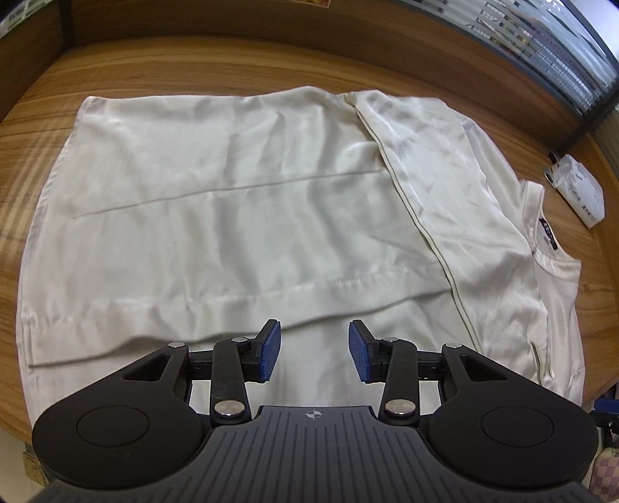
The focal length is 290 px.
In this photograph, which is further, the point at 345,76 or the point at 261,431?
the point at 345,76

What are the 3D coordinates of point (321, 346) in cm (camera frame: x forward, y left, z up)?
(22.1, -0.4, -7.1)

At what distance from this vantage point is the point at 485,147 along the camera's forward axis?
0.416 metres

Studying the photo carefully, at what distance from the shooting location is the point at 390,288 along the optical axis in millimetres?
250

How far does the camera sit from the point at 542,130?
1.748 ft

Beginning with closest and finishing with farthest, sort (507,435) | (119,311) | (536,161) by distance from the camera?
(507,435)
(119,311)
(536,161)

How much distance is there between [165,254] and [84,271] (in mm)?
82

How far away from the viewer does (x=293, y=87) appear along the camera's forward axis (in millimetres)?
341

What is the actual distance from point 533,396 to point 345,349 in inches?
7.04

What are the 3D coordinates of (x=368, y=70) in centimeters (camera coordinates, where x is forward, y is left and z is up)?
(41.6, -9.1, 32.6)

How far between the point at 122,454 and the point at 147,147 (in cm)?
29.6

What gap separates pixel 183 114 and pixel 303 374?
29.7cm

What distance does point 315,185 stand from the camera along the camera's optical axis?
0.281 metres

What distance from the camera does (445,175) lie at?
1.118 ft

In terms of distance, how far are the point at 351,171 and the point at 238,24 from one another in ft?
1.172

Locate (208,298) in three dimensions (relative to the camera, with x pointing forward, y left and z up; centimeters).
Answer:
(21.2, 8.4, -3.2)

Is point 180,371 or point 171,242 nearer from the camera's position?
point 180,371

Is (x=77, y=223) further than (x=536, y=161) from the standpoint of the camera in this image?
No

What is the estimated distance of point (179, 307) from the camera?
20.2 centimetres

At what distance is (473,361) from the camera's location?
78 mm

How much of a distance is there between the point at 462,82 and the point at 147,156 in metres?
0.575

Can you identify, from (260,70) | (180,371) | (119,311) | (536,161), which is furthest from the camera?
(536,161)

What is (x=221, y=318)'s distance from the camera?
20.7 centimetres
